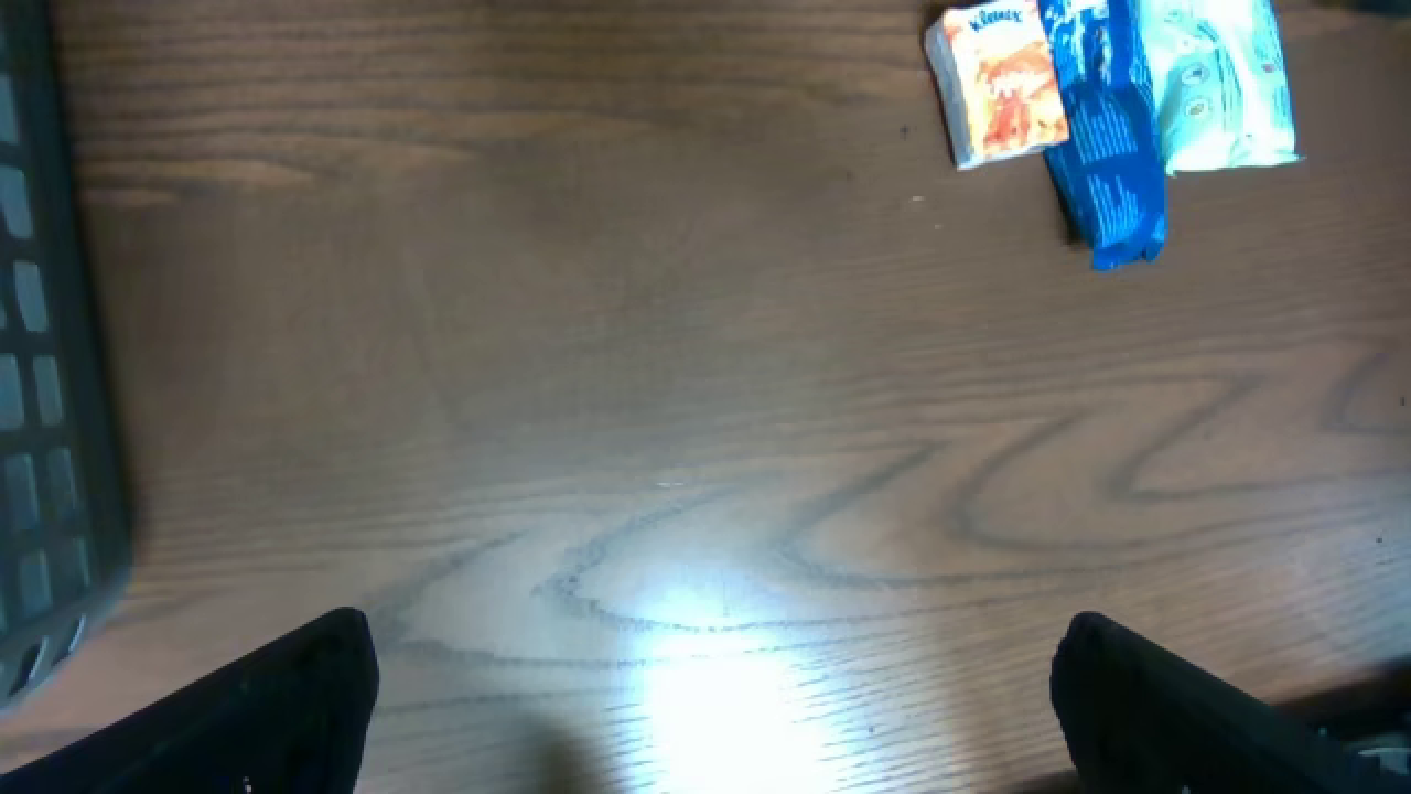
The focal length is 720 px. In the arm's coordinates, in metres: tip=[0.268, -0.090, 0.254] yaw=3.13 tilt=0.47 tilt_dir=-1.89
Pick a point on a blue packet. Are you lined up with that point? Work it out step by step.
Blue packet: pixel (1105, 166)
Going straight down, the gripper lands at: (627, 458)
Gap right in the image ≈ 0.241 m
Gap up in the image ≈ 0.153 m
Image right, in the arm's axes = (cos(yaw), sin(yaw)) = (cos(3.13), sin(3.13)) = (-1.000, 0.012)
Image up, in the arm's axes = (-sin(yaw), cos(yaw)) = (-0.012, -1.000)
Move = gap right × image right + gap up × image up = 0.241 × (-1.000, 0.012) + 0.153 × (-0.012, -1.000) = (-0.243, -0.150) m
New position = tip + move = (0.268, -0.090) + (-0.243, -0.150) = (0.025, -0.240) m
Distance to move = √((-0.243)² + (-0.150)²) = 0.286 m
Lined up (within 0.02 m)? 0.286 ≥ 0.02, so no
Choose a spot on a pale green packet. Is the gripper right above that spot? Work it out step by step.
Pale green packet: pixel (1207, 36)
Going straight down, the gripper lands at: (627, 458)
Gap right in the image ≈ 0.299 m
Gap up in the image ≈ 0.224 m
Image right, in the arm's axes = (cos(yaw), sin(yaw)) = (cos(3.13), sin(3.13)) = (-1.000, 0.012)
Image up, in the arm's axes = (-sin(yaw), cos(yaw)) = (-0.012, -1.000)
Move = gap right × image right + gap up × image up = 0.299 × (-1.000, 0.012) + 0.224 × (-0.012, -1.000) = (-0.302, -0.220) m
New position = tip + move = (0.268, -0.090) + (-0.302, -0.220) = (-0.034, -0.310) m
Distance to move = √((-0.302)² + (-0.220)²) = 0.374 m
Lined up (within 0.02 m)? 0.374 ≥ 0.02, so no
